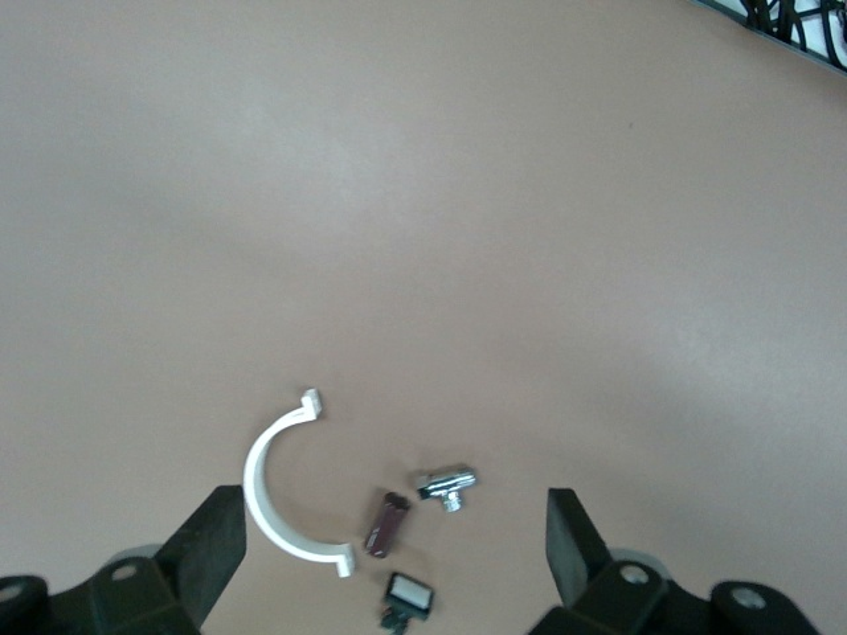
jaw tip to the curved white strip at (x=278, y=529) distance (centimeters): 44.0
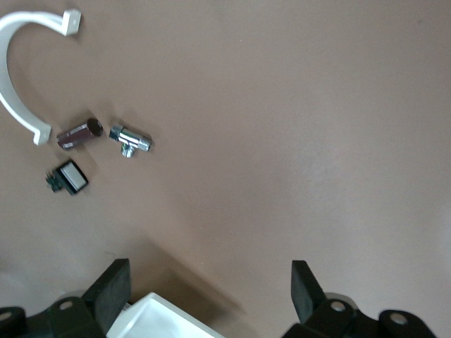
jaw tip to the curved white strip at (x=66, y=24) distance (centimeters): 34.3
